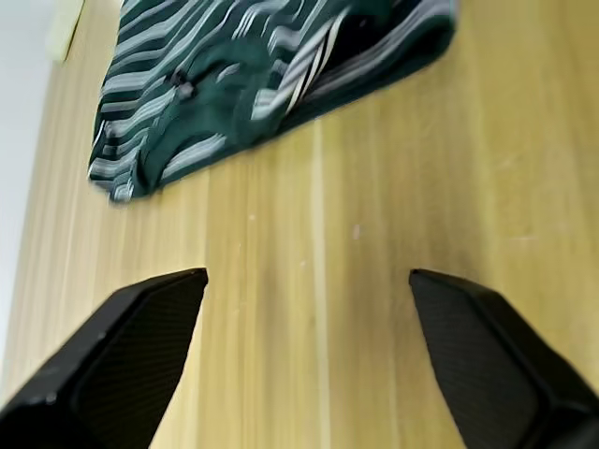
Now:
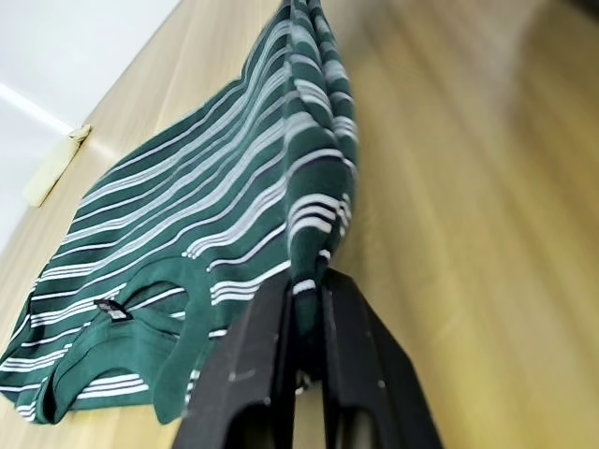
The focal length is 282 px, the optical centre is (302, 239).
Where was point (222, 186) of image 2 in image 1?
out of view
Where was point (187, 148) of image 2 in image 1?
out of view
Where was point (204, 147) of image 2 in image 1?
out of view
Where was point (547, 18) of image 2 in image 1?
out of view
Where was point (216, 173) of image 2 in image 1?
out of view
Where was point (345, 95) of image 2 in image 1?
out of view
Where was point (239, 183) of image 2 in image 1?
out of view
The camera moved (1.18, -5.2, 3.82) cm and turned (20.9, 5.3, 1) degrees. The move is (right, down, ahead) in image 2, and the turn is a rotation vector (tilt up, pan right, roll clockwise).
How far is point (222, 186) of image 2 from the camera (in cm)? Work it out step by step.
Match in image 1: out of view, so can't triangulate
Depth ≈ 19.2 cm
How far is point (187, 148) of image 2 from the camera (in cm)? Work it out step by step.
Match in image 1: out of view, so can't triangulate
Depth ≈ 26.1 cm
